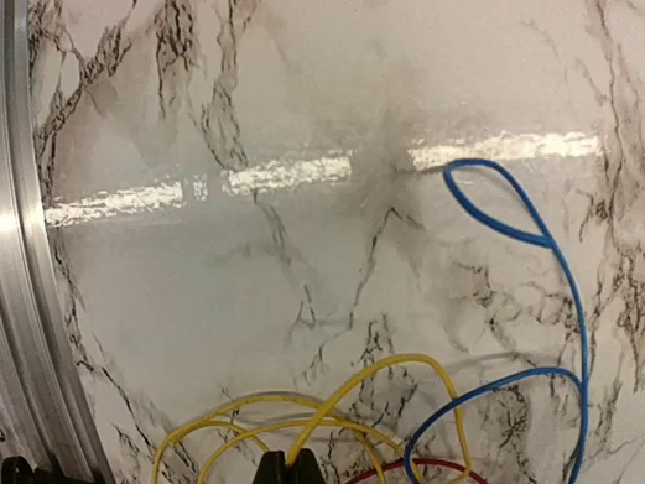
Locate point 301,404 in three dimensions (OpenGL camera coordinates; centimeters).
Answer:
(-0.6, -5.4, -13.5)

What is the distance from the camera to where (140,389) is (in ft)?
0.47

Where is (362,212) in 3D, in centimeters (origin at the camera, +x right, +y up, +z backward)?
(1.1, 0.9, -12.3)

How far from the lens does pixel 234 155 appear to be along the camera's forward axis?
12.5 centimetres

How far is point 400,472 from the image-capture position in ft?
0.44

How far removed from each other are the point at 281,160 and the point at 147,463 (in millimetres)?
132

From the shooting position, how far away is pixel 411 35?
4.44 inches

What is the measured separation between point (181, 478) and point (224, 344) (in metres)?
0.07

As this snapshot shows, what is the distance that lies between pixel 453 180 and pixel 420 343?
5.0 cm

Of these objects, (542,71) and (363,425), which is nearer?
(542,71)

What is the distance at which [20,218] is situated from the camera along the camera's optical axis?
0.14m

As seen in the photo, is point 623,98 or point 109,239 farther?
point 109,239

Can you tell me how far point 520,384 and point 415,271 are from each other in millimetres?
52

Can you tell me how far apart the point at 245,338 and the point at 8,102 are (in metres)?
0.14

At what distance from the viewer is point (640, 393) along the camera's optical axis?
0.386 ft

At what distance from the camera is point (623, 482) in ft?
0.40

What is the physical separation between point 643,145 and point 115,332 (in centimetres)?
19.1

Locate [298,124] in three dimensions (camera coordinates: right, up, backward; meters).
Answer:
(-0.007, 0.034, -0.121)

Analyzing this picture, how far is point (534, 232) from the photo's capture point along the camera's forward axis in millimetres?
116

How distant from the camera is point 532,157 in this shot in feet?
0.37

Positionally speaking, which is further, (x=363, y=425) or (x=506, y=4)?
(x=363, y=425)
